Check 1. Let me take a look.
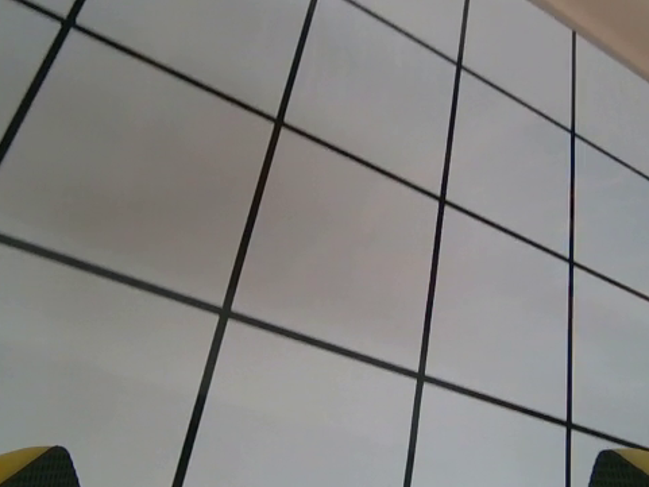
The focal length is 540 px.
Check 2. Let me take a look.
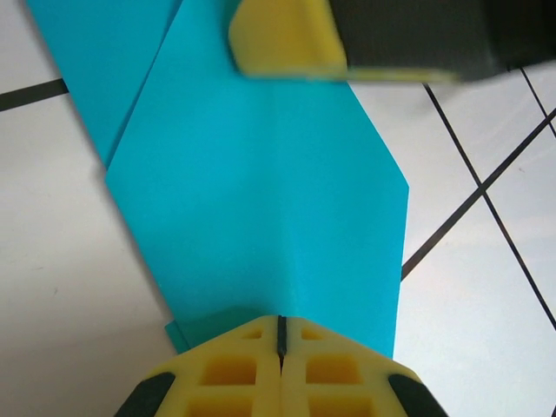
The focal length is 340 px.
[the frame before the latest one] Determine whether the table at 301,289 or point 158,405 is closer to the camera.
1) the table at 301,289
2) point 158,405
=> 2
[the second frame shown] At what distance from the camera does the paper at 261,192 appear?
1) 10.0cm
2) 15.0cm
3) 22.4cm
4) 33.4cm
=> 1
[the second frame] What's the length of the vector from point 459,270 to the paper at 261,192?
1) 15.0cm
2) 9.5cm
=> 2
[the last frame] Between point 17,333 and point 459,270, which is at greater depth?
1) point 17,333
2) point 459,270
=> 2
